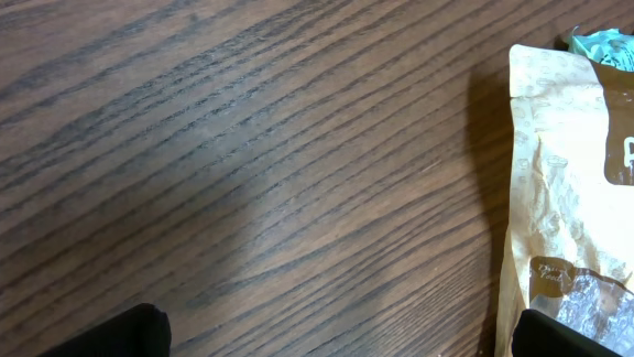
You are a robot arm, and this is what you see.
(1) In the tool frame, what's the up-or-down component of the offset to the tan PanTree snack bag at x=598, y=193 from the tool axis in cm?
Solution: 0.4 centimetres up
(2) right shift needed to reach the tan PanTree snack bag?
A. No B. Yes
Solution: B
